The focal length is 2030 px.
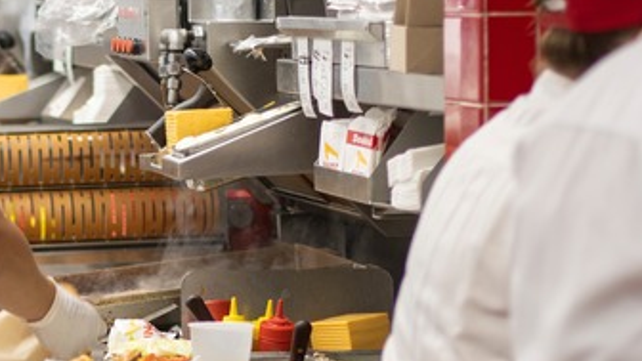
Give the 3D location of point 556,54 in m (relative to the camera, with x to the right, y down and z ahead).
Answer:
(0.25, -0.14, 2.21)

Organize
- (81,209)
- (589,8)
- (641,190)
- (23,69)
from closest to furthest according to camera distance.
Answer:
(641,190), (589,8), (81,209), (23,69)

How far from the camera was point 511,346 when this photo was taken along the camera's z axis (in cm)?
223

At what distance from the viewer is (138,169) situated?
17.0 ft

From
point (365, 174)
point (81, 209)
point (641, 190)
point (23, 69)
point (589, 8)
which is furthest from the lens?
point (23, 69)

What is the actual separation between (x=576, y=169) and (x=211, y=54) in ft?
8.18

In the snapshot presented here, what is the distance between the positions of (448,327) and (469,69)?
74cm

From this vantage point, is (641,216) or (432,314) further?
(432,314)

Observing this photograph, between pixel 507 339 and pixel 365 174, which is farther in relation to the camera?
pixel 365 174

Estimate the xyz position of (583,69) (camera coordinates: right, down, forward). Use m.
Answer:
(0.28, -0.12, 2.20)

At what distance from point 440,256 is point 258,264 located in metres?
2.41

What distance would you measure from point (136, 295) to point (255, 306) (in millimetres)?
423

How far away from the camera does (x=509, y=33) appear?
113 inches

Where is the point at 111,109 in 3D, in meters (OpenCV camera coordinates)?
(-0.60, -0.20, 5.77)

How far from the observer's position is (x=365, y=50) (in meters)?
3.36

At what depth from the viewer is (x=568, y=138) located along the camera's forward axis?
1.78 meters

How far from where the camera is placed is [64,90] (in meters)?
6.23

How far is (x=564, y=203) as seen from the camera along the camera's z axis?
1769mm

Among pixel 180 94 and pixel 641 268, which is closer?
pixel 641 268

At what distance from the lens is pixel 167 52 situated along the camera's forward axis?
14.0ft

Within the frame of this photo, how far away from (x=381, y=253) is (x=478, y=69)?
56.1 inches

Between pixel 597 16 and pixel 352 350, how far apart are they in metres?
1.72

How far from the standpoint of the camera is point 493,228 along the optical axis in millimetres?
2210
